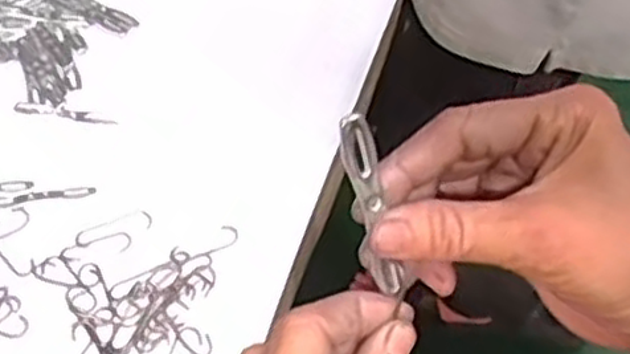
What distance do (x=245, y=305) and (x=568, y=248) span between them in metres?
0.254

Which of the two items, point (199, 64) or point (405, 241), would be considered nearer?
point (405, 241)

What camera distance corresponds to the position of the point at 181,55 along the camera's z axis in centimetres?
61.1

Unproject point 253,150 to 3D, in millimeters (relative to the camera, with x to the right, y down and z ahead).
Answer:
(-40, -17, 564)

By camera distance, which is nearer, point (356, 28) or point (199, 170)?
point (199, 170)

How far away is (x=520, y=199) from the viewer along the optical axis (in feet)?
0.913

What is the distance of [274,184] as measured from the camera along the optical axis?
544mm

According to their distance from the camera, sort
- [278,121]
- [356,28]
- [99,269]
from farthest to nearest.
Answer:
[356,28] > [278,121] > [99,269]

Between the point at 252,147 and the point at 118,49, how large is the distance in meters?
0.126

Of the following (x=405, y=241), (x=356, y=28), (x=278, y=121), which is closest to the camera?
(x=405, y=241)

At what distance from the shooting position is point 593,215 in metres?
0.271

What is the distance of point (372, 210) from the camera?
0.276 m

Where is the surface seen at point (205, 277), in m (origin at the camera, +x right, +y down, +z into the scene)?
(-0.064, 0.059, 0.500)

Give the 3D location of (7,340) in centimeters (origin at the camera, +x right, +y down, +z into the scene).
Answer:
(-16.9, 9.0, 46.6)

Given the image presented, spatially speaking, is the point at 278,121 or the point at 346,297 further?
the point at 278,121

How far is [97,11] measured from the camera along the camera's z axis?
62.2cm

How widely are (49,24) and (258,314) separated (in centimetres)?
27.3

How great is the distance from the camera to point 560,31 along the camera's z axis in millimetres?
744

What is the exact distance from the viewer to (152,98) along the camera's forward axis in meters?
0.582

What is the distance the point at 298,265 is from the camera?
0.511 meters

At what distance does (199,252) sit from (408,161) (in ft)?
0.845

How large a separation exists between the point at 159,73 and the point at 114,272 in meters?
0.162

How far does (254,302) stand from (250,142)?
12.4cm
